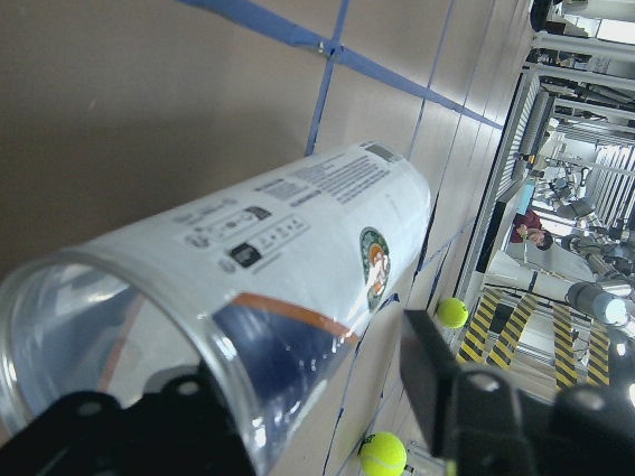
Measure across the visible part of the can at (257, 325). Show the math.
Physical size ≈ 14.5 cm
Edges: (3, 421), (404, 270)
Size in the image = √((404 − 3)² + (421 − 270)²) = 428 px
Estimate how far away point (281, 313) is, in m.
0.124
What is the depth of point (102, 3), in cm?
14.0
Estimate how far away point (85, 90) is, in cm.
14.4
